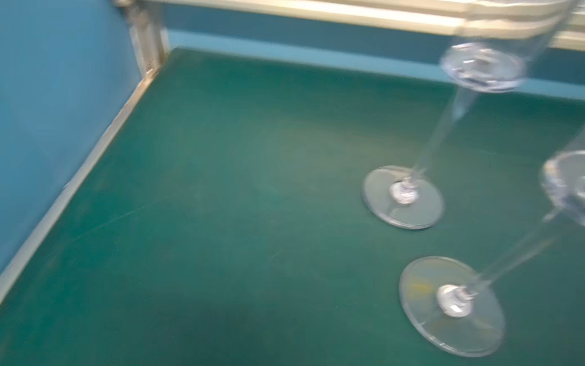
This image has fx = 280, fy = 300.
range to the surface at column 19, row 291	6.5 inches.
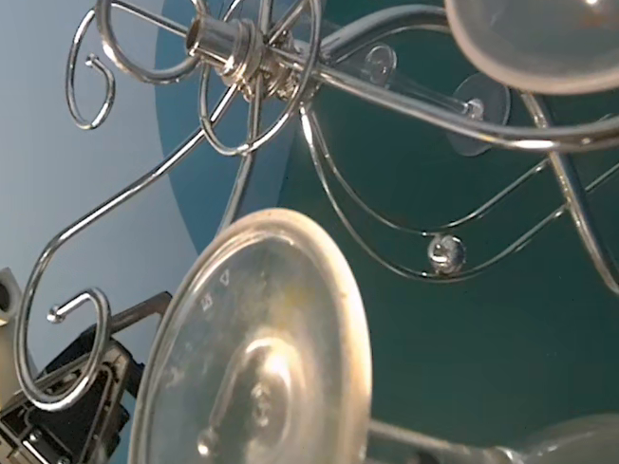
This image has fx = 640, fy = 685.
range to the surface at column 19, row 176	29.0 inches.
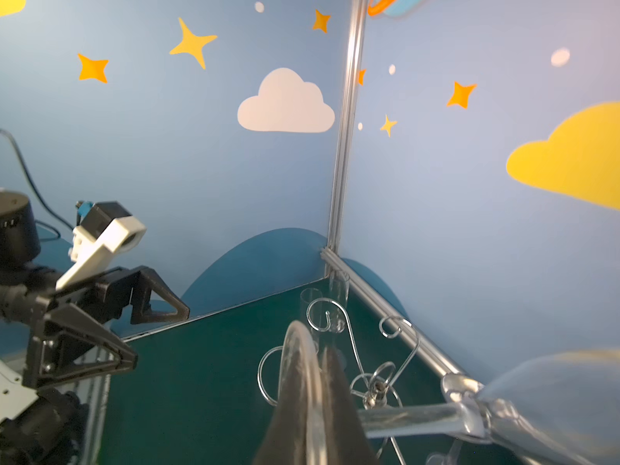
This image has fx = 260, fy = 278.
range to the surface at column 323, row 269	41.8 inches.
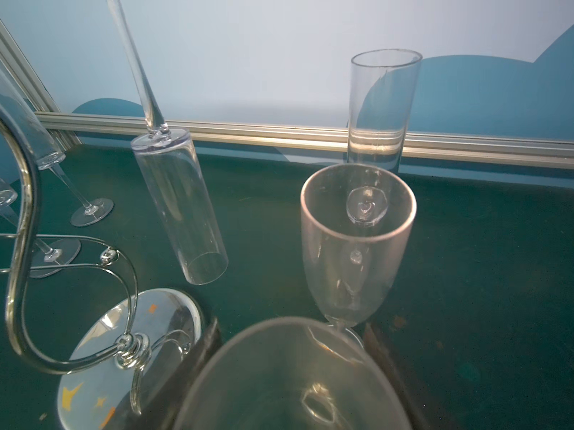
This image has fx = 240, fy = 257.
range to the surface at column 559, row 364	9.6 inches.
